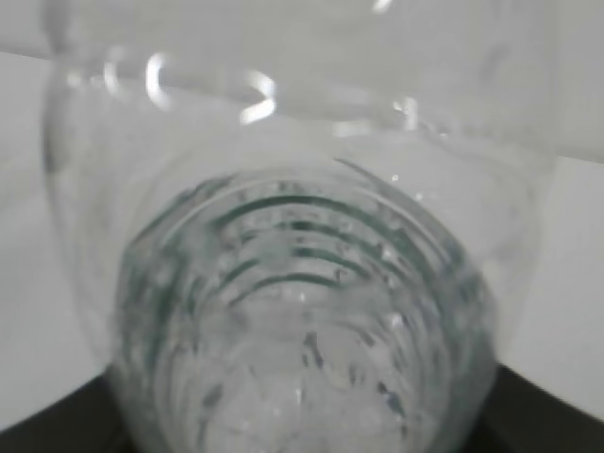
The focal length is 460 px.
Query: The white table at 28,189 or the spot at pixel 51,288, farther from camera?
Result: white table at 28,189
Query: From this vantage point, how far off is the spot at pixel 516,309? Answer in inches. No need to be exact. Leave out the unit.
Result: 11
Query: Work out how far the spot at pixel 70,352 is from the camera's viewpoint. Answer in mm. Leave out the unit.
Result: 259
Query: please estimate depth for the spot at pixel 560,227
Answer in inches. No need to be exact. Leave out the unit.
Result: 14
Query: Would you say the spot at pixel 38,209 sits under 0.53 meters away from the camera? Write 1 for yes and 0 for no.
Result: 1
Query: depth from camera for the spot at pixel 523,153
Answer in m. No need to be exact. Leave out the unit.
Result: 0.43
